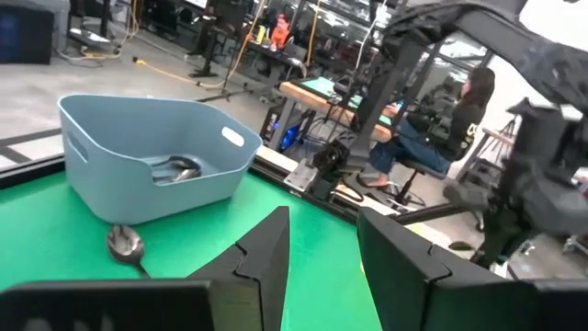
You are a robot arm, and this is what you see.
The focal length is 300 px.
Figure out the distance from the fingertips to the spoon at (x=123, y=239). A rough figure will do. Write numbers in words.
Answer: thirty-four centimetres
